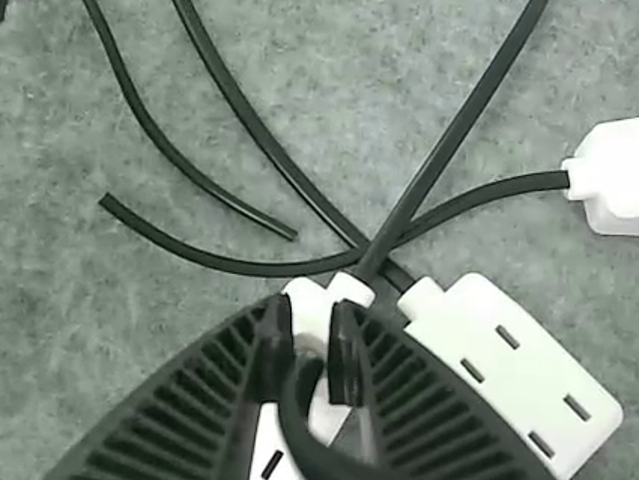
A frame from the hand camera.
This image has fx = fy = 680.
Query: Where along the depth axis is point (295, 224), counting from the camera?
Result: The distance from the camera to point (295, 224) is 0.188m.
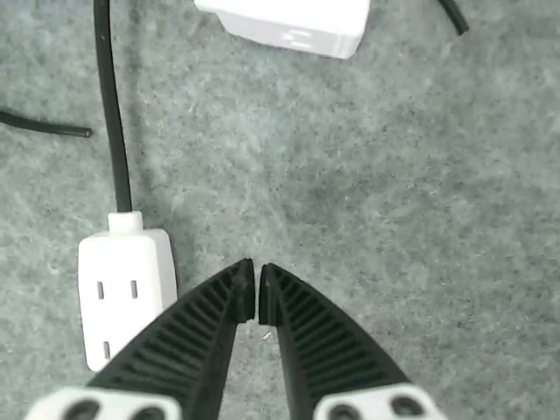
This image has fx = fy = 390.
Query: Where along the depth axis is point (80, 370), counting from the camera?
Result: The distance from the camera to point (80, 370) is 0.163m.
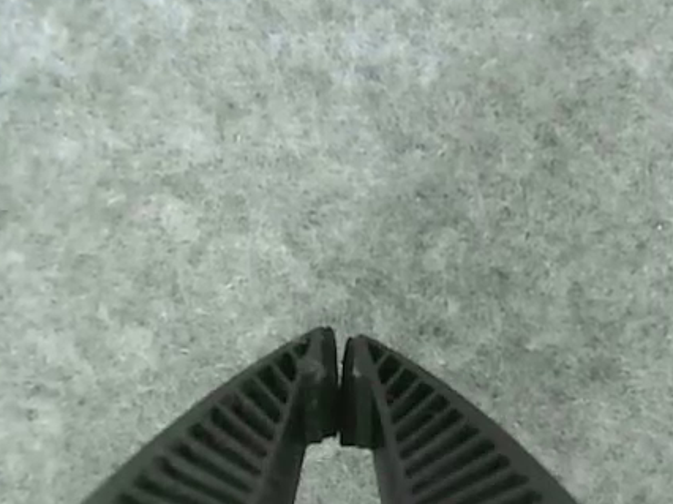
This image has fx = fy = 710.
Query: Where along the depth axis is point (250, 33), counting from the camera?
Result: The distance from the camera to point (250, 33) is 0.166m.
